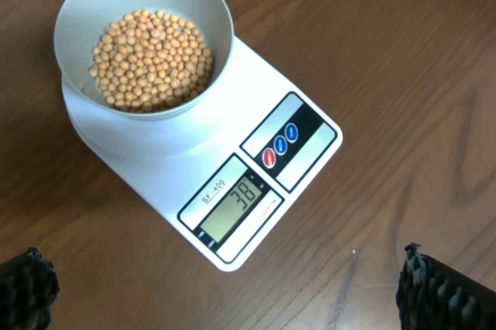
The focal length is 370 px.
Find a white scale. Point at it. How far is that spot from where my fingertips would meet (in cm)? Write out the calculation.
Where the fingertips would meet: at (224, 275), depth ≈ 9.5 cm
White scale: at (253, 88), depth ≈ 30.9 cm
Ahead = object depth − fingertip depth = 30.9 − 9.5 = 21.4 cm
Right of the fingertips ≈ 2.2 cm
Down from the fingertips ≈ -8.1 cm
Total distance = √(ahead² + right² + down²) = √(21.4² + 2.2² + (-8.1)²) = 23.0 cm
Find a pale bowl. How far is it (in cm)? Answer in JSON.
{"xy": [77, 18], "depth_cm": 26.0}
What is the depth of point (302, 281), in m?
0.292
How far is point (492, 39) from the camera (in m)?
0.366
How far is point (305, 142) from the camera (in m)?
0.305
